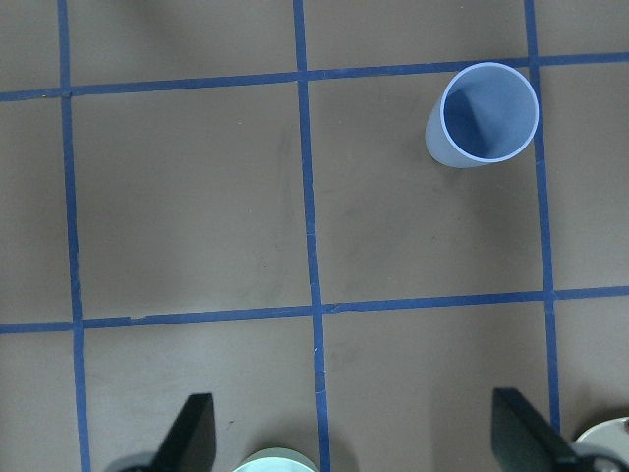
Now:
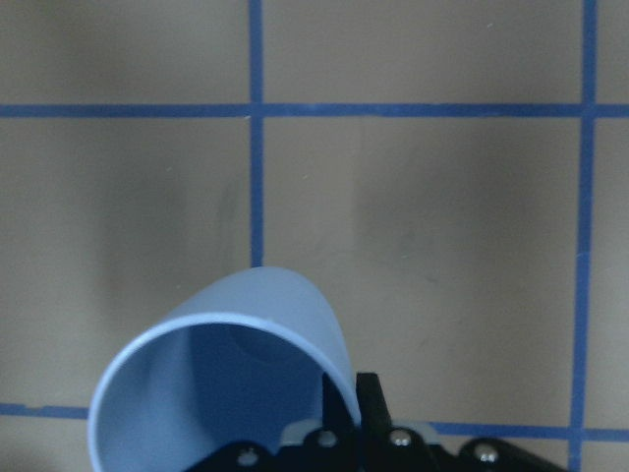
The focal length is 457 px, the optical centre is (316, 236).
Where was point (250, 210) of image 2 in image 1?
[301, 149]
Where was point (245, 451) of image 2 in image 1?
on the gripper
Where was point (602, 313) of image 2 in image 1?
[558, 204]
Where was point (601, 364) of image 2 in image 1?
[562, 241]
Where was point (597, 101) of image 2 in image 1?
[538, 54]
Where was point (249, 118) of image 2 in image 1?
[296, 82]
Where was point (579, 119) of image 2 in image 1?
[528, 68]
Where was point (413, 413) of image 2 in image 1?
[431, 290]
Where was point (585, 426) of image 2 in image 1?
[555, 289]
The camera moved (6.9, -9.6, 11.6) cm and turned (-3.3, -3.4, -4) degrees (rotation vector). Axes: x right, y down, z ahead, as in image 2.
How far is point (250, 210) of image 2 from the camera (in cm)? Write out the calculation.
Match in image 1: (301, 149)
Lens distortion: small
With the camera's turn undone = (301, 149) rotated by (3.3, 3.4, 4) degrees = (335, 121)
Shift in y = 121 - 210 = -89 px
Pixels from centre = 121 - 236 = -115 px
Depth = (focal length * move down - pixels from centre * move ahead) / shift = (457 * (-9.6) - (-115) * 11.6) / (-89) = (-4387.2 - (-1334)) / (-89) = -3053.2 / (-89) = 34.3 cm
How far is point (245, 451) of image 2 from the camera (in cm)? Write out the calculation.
Match in image 1: it moves with the camera, so can't triangulate
Estimated depth ≈ 10.5 cm
